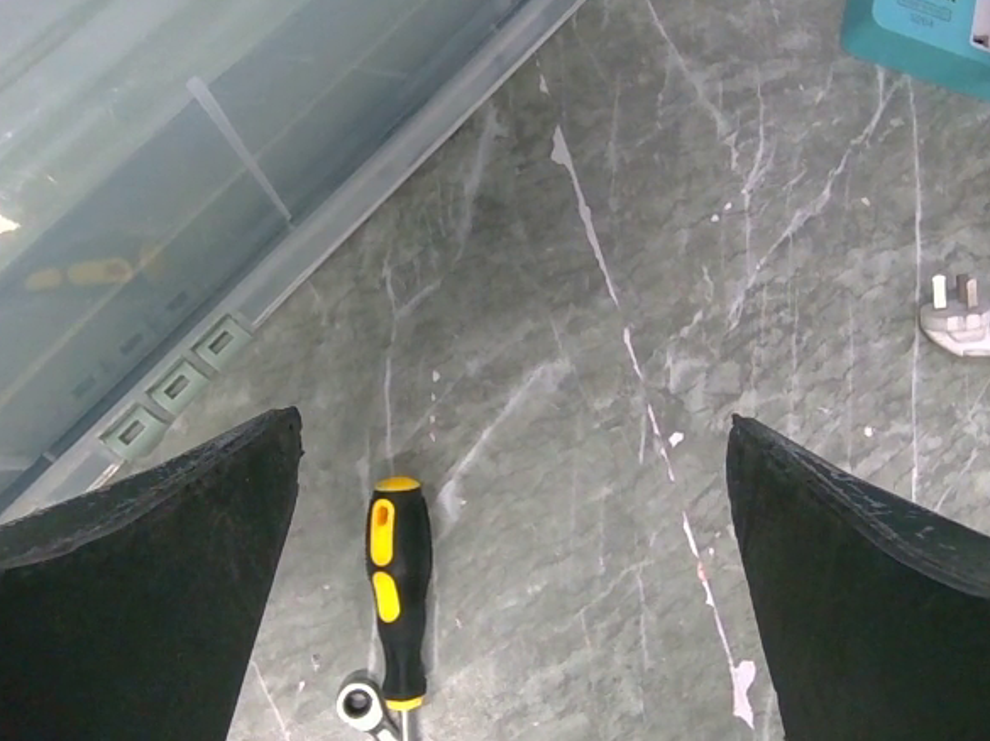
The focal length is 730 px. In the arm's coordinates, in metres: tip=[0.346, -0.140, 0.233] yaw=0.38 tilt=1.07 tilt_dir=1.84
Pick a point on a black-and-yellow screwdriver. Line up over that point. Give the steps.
Black-and-yellow screwdriver: pixel (396, 538)
Where the gripper would land: (448, 450)
Gap right in the image ≈ -0.024 m
Gap up in the image ≈ -0.040 m
Image right, in the arm's axes = (cos(yaw), sin(yaw)) = (cos(0.38), sin(0.38)) = (0.929, 0.371)
Image up, in the arm's axes = (-sin(yaw), cos(yaw)) = (-0.371, 0.929)
Move = gap right × image right + gap up × image up = -0.024 × (0.929, 0.371) + (-0.040) × (-0.371, 0.929) = (-0.007, -0.046) m
New position = tip + move = (0.346, -0.140) + (-0.007, -0.046) = (0.339, -0.186) m
Length of the move = √((-0.007)² + (-0.046)²) = 0.047 m
Lined up before moving (within 0.02 m)? 0.047 ≥ 0.02, so no
